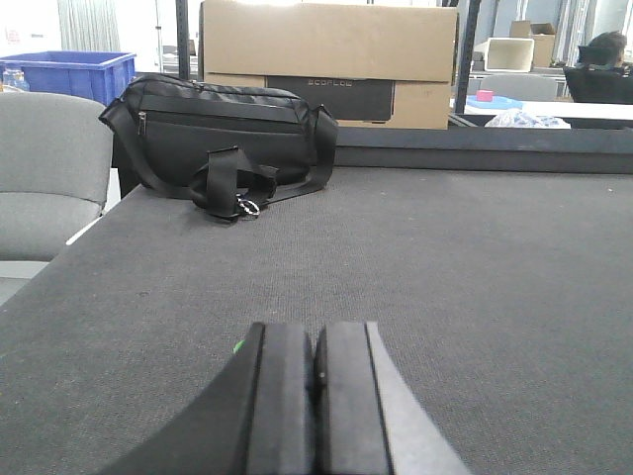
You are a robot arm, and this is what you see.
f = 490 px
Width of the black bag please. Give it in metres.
0.331
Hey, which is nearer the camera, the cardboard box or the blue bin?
cardboard box
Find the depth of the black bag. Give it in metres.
0.738
